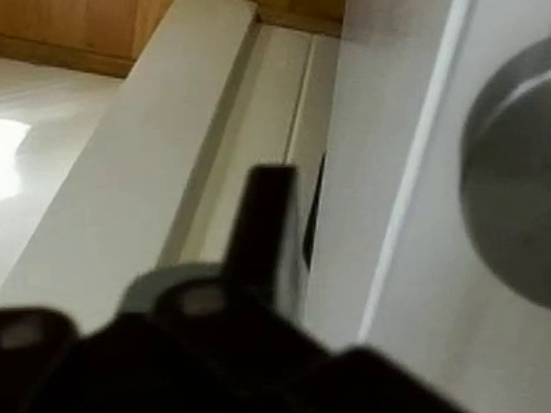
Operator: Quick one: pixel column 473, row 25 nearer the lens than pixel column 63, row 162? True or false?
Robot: True
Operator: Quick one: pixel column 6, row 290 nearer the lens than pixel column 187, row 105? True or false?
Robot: True
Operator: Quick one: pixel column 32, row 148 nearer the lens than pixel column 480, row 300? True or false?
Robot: False
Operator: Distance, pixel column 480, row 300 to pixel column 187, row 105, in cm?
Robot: 74.2 cm
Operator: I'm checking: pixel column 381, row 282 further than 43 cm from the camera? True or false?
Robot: False
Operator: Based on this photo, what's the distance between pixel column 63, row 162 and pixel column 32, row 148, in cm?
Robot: Close to 3.9 cm.
